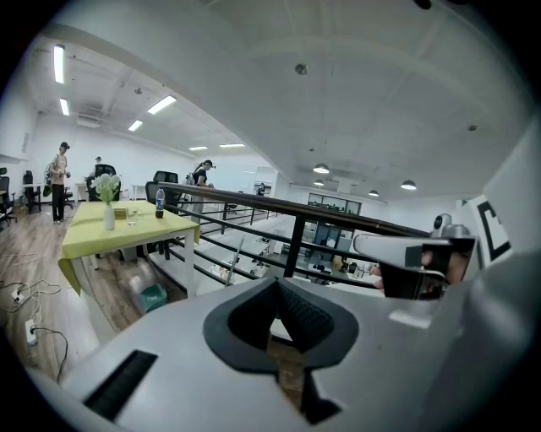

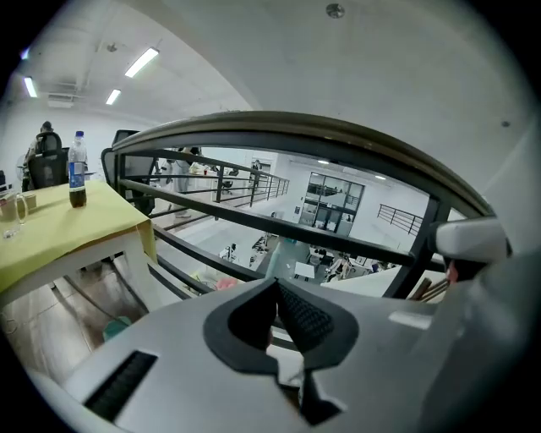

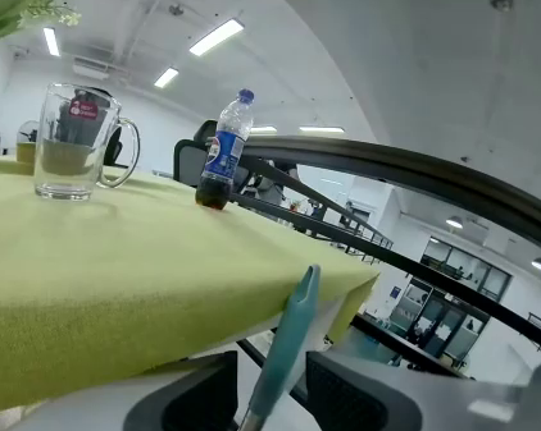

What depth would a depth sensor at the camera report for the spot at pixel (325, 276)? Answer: Approximately 16 cm
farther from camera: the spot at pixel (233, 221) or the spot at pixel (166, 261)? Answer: The spot at pixel (233, 221)
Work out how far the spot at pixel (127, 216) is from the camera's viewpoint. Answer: Approximately 14 cm
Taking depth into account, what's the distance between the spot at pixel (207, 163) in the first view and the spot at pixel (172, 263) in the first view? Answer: Approximately 217 cm
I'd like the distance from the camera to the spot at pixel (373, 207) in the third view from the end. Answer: Approximately 624 cm
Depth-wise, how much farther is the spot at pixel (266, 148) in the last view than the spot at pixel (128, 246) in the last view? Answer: Approximately 59 cm
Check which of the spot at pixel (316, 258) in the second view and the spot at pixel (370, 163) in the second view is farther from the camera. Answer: The spot at pixel (316, 258) in the second view
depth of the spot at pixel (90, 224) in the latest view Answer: Approximately 10 cm
